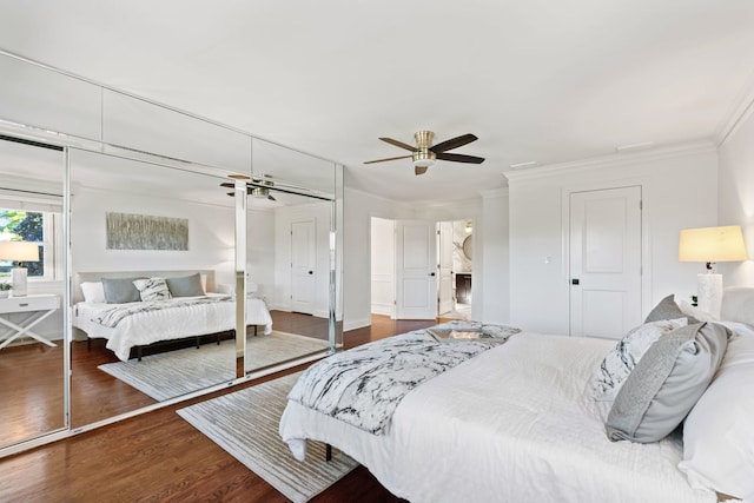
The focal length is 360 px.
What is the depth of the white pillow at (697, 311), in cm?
215.8
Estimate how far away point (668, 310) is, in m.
2.098
